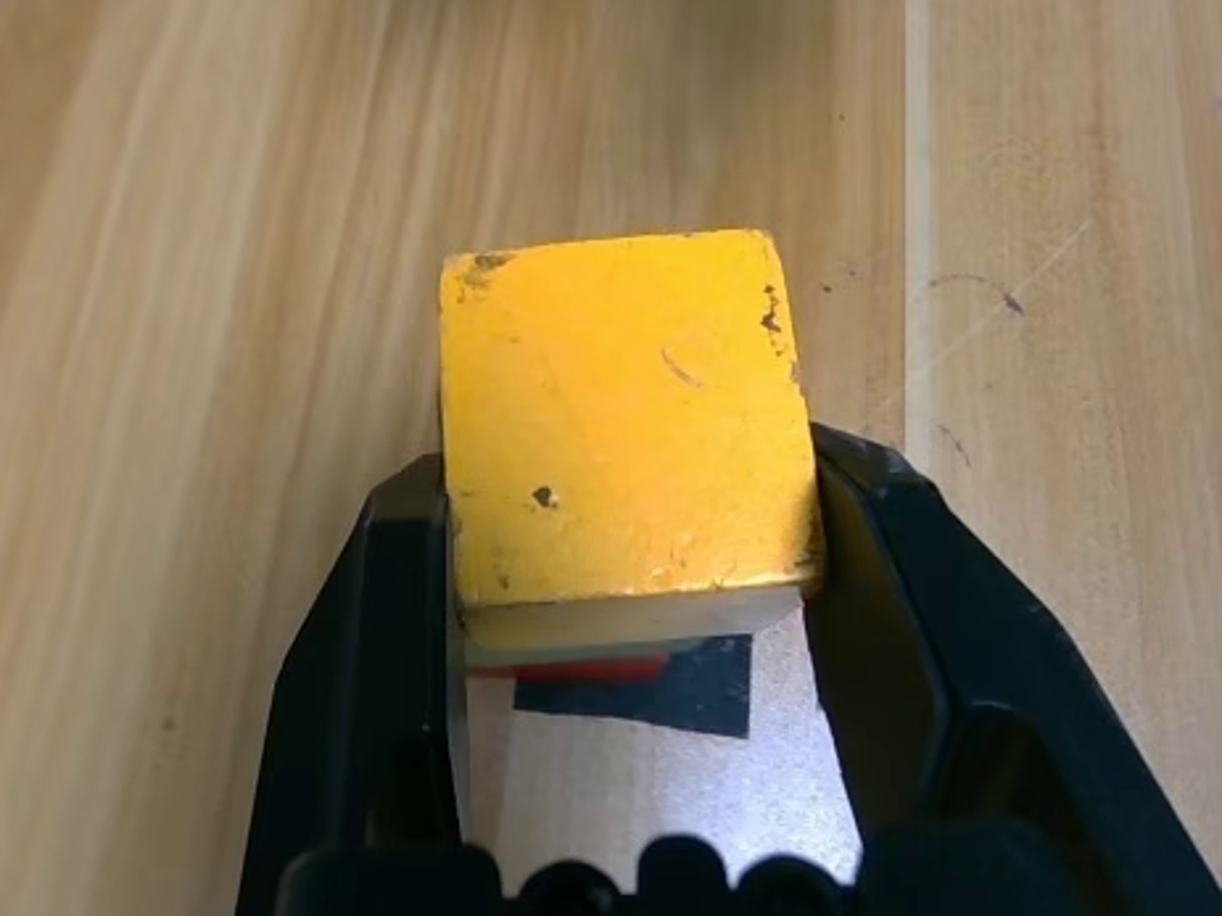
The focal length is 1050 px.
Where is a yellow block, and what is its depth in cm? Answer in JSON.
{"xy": [629, 450], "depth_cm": 11.3}
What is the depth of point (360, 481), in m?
0.239
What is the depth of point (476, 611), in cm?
11.4
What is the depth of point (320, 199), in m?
0.265
